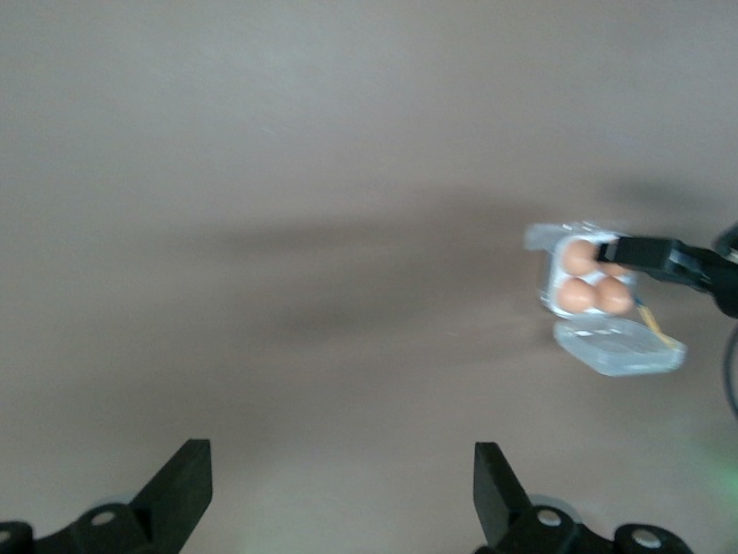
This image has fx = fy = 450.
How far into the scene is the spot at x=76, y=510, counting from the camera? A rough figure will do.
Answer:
21 in.
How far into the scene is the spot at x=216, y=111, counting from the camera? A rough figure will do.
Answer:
17 in.
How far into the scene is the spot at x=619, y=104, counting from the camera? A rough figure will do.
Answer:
19 in.
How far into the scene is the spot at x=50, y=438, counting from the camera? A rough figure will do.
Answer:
20 in.
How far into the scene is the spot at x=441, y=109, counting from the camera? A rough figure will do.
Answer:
18 in.
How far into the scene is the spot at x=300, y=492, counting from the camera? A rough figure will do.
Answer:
23 in.
